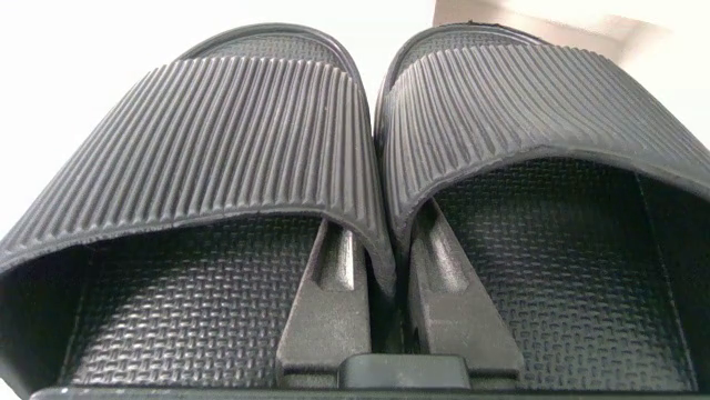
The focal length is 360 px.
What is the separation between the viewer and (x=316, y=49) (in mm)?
146

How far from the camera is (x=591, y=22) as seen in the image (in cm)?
33.8

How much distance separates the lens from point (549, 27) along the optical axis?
1.181ft

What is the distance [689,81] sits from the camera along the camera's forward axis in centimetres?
32.6

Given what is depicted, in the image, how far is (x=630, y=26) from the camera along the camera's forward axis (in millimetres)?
325

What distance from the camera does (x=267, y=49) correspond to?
14.1cm
